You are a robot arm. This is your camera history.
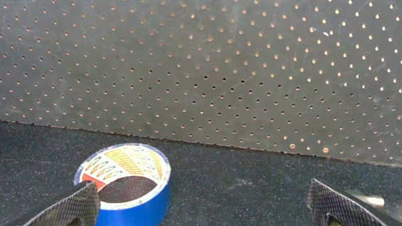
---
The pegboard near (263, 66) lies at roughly 316 millimeters from the camera.
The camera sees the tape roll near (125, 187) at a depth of 280 millimeters.
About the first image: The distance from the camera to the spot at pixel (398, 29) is 292 millimeters.
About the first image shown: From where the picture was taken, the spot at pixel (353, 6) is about 285 millimeters away.
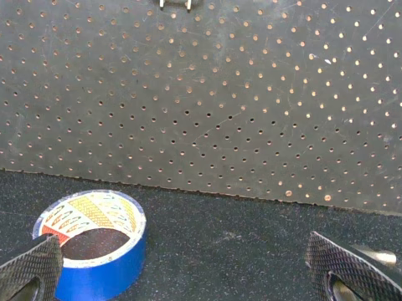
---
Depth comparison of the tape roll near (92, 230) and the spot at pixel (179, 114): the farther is the spot at pixel (179, 114).
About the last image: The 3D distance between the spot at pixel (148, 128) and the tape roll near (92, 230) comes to 132 millimeters.
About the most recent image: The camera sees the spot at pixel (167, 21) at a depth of 290 millimeters.
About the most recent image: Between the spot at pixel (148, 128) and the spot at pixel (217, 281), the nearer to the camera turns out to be the spot at pixel (217, 281).
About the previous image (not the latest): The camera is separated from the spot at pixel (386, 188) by 314 millimeters.
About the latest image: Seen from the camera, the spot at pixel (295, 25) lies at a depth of 297 millimeters.
